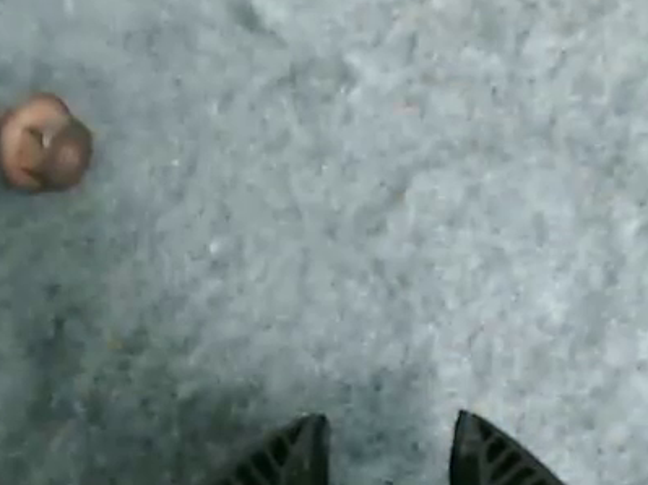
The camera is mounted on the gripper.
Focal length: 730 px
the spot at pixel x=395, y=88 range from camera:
16 cm.
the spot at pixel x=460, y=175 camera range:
15 cm.
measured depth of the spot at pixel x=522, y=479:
10 cm.
